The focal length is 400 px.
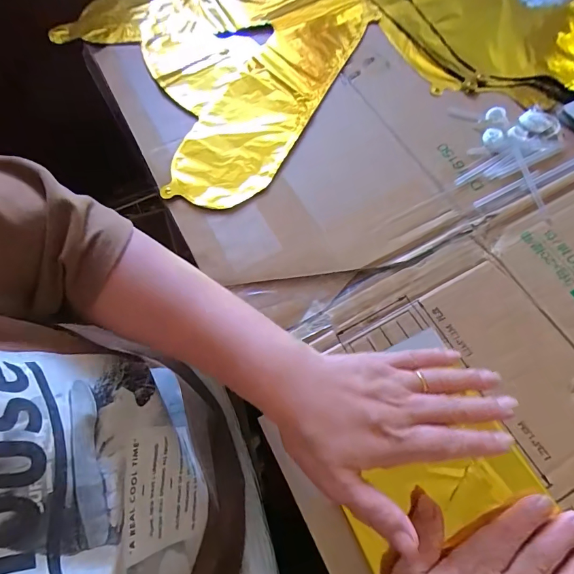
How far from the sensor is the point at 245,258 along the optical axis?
369 mm

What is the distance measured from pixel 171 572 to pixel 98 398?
0.165m

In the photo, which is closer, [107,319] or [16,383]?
[16,383]

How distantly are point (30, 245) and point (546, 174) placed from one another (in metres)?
0.467

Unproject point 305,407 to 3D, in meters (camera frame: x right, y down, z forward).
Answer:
(0.010, 0.074, 0.248)

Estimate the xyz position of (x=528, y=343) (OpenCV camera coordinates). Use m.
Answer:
(0.199, 0.047, 0.346)

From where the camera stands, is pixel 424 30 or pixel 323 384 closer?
pixel 323 384

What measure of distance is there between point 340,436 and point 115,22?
60.7 cm

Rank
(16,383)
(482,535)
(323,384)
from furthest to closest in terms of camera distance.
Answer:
(482,535), (323,384), (16,383)

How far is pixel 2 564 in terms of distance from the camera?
0.570ft

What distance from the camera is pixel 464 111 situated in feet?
1.501

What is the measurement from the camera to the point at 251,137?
1.401 feet

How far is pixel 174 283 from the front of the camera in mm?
273

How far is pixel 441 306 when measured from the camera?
1.180 ft

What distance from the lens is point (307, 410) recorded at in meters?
0.247

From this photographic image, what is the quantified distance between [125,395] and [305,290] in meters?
0.175

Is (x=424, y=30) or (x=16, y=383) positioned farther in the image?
(x=424, y=30)

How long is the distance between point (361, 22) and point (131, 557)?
24.13 inches

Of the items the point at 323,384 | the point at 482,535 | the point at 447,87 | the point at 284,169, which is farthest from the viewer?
the point at 447,87

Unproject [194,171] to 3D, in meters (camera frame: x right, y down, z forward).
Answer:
(-0.099, -0.121, 0.406)

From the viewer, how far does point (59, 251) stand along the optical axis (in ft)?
0.765

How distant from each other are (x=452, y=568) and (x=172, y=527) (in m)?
0.201

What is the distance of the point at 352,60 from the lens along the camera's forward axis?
0.483m
